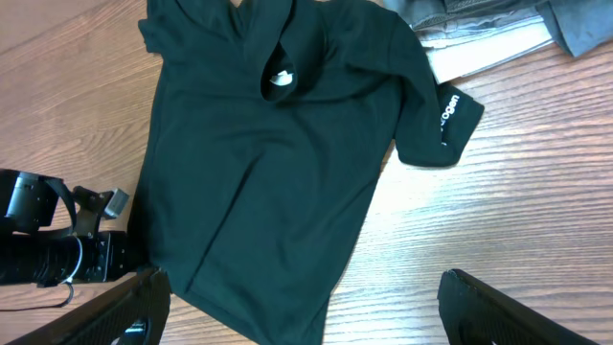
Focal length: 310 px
You point straight at the dark fabric at <578, 19> after moving 25 centimeters to the right and 8 centimeters up.
The white logo at <450, 109> sits 31 centimeters from the gripper's fingertips.
The lateral offset of the black fabric at <264, 153> from the gripper fingertips is 6 centimeters to the left.
